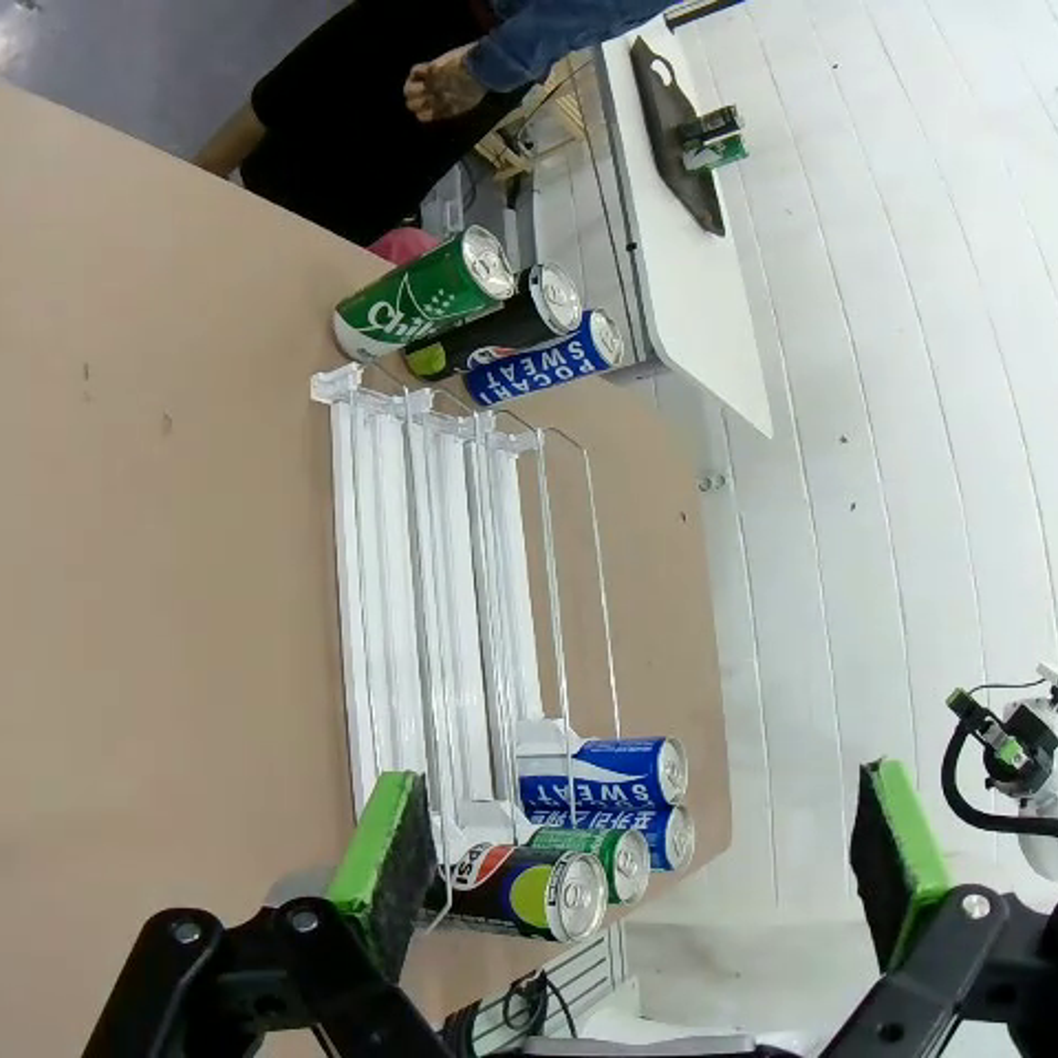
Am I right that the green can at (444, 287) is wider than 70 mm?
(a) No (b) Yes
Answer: (a)
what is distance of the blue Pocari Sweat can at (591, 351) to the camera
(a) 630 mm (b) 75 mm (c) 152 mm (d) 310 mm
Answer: (a)
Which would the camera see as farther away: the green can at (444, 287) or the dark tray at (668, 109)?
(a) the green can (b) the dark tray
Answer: (b)
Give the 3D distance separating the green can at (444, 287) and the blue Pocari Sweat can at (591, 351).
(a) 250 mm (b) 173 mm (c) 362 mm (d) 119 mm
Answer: (b)
